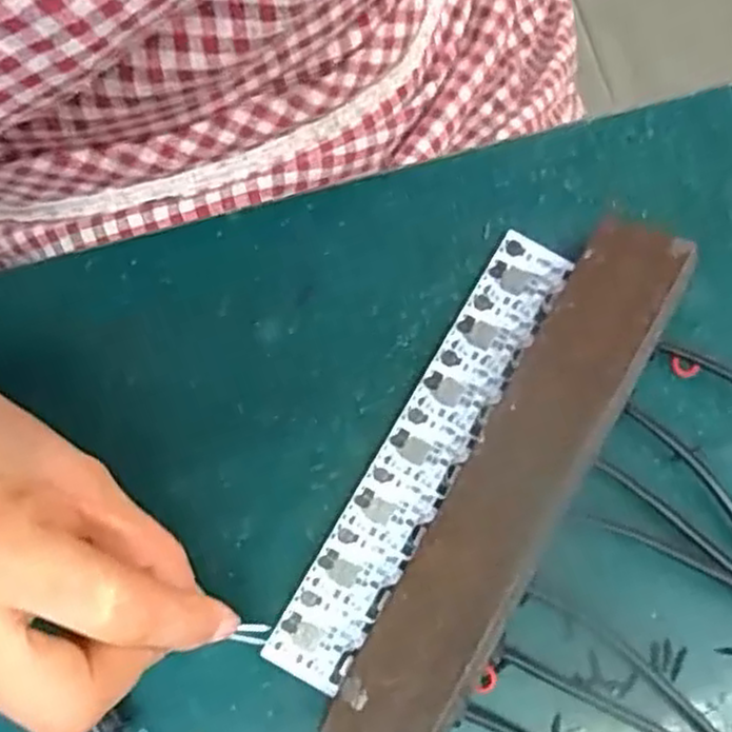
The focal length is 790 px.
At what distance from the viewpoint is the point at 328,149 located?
1.163ft

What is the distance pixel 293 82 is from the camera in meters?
0.34

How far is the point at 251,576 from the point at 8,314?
13.0 cm

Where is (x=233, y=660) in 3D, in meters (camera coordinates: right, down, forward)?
(-0.045, 0.101, 0.260)

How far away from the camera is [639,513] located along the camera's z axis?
272mm

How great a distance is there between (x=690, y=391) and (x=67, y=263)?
235 mm

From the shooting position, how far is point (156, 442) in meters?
0.28

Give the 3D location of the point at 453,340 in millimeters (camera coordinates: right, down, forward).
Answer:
(32, -8, 287)

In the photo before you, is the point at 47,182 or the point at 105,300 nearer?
the point at 105,300

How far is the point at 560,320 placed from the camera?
27.0cm

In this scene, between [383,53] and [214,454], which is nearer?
[214,454]

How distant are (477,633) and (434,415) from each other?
8.1 centimetres

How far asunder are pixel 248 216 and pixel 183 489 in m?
0.11

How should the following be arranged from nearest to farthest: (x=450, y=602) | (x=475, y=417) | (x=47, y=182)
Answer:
(x=450, y=602) → (x=475, y=417) → (x=47, y=182)

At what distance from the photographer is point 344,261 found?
30.2 centimetres

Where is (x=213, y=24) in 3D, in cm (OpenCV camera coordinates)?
(-4.9, -10.8, 27.2)

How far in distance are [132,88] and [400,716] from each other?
225 millimetres

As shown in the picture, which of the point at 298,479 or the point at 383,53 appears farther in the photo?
the point at 383,53

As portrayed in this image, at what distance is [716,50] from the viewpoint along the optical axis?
48.80 inches

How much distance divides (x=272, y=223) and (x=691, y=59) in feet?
3.78

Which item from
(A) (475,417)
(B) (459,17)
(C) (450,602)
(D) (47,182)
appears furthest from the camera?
(B) (459,17)

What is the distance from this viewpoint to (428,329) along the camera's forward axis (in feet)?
0.96

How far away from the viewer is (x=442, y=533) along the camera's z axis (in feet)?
0.80
